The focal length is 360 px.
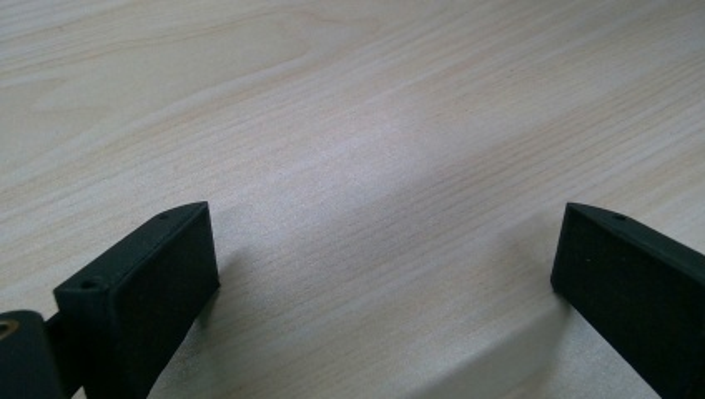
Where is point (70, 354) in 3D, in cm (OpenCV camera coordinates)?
(-4.5, 2.5, 5.7)

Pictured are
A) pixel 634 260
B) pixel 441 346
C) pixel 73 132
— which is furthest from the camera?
pixel 73 132

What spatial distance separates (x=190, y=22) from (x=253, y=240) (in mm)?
111

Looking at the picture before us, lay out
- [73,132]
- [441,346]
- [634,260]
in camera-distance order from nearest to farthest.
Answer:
[634,260] < [441,346] < [73,132]

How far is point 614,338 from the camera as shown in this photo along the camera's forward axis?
0.074 metres

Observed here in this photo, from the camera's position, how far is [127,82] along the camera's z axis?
147mm

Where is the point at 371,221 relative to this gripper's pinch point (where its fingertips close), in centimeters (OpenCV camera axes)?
(-0.3, 0.0, 0.8)

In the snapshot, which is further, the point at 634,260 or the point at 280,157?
the point at 280,157

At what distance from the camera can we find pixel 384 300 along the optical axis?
0.110 metres

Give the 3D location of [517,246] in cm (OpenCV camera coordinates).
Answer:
(5.4, 1.5, 11.9)

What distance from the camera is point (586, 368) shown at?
0.103m

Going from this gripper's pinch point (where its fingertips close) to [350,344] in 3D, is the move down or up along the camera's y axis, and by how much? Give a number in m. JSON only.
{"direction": "down", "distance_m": 0.035}

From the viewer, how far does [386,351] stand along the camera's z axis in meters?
0.104

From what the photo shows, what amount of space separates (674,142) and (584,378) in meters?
0.098

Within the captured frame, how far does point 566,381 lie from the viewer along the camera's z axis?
0.335 feet

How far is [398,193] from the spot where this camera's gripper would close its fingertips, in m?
0.017

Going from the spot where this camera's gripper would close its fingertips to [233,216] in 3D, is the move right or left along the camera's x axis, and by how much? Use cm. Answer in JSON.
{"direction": "left", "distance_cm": 5.0}

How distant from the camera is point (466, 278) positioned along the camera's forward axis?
11.3 centimetres

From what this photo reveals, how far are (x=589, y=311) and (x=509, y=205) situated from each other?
5.0 centimetres

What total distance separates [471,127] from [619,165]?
0.055 metres

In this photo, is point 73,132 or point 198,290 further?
point 73,132

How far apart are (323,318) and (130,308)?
0.057 metres

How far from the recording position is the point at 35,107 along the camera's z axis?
140 mm

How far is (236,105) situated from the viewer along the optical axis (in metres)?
0.141

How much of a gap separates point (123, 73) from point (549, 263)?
17.8 cm

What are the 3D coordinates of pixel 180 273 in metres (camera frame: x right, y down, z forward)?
(-0.037, 0.016, 0.077)

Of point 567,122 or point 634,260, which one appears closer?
point 634,260
